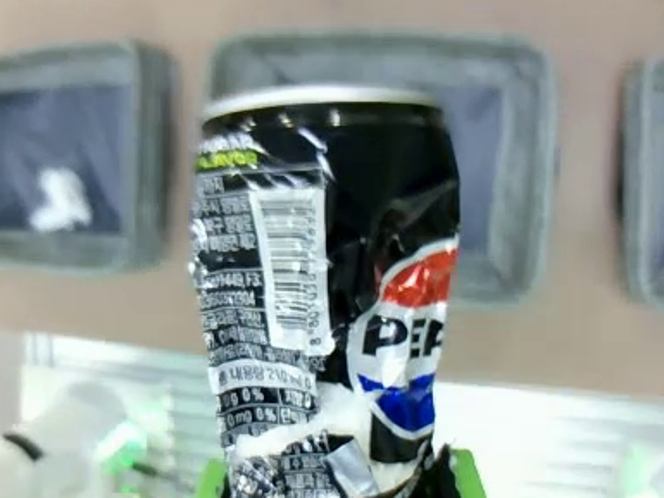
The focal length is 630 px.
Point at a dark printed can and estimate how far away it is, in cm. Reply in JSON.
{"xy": [328, 209], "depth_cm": 10.8}
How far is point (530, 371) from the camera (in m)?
0.572
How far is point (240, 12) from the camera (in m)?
0.555
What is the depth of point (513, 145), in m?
0.520
